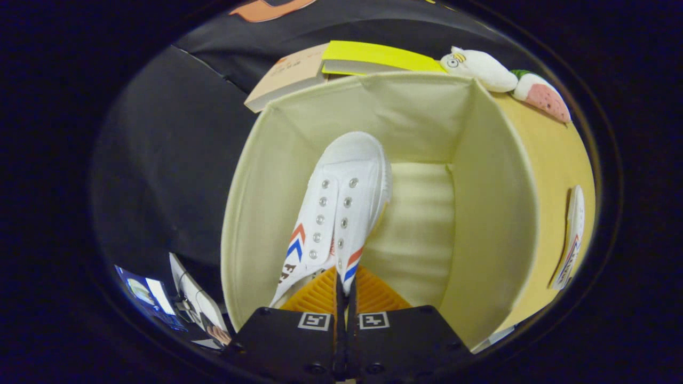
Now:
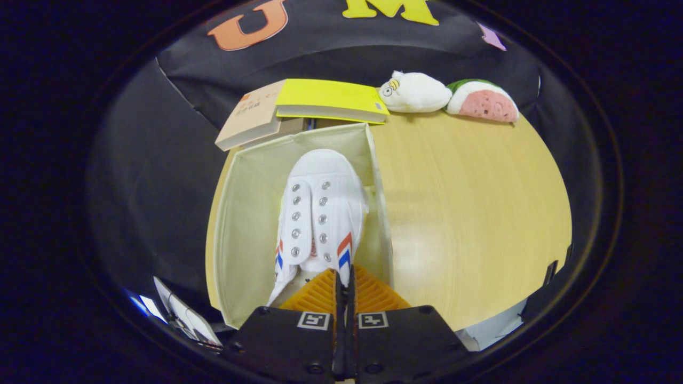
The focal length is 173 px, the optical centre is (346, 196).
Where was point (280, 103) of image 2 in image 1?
[328, 58]
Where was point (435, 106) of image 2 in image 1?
[504, 88]
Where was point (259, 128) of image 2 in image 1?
[300, 83]
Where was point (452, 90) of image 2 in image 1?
[517, 77]
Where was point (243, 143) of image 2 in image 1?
[279, 98]
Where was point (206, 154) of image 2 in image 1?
[234, 122]
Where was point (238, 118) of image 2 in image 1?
[273, 78]
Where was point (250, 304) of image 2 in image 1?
hidden
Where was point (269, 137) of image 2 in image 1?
[313, 95]
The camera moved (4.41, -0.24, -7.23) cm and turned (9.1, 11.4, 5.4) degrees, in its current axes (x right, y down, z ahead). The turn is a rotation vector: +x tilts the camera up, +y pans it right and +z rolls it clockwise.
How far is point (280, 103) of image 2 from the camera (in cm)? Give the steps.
Same point in image 1: (328, 58)
Lens distortion: too large to triangulate
Estimated depth ≈ 28.4 cm
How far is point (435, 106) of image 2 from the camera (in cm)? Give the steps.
Same point in image 1: (504, 88)
Lens distortion: too large to triangulate
Estimated depth ≈ 32.5 cm
